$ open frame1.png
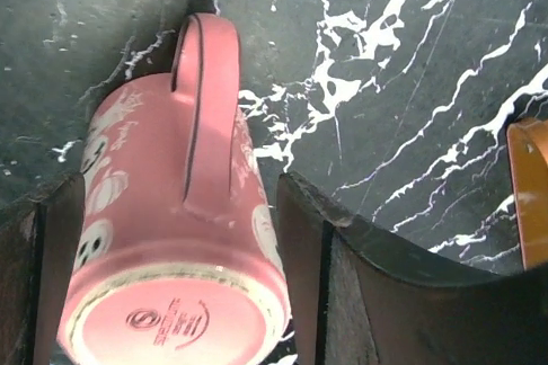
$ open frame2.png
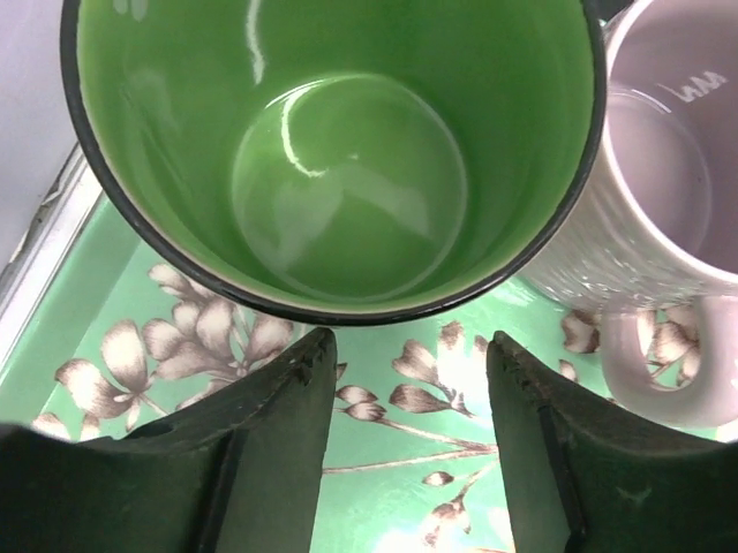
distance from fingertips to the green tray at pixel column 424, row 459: 71 mm.
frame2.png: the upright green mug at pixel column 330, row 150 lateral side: Left.
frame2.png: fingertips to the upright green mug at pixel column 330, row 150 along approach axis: 53 mm.
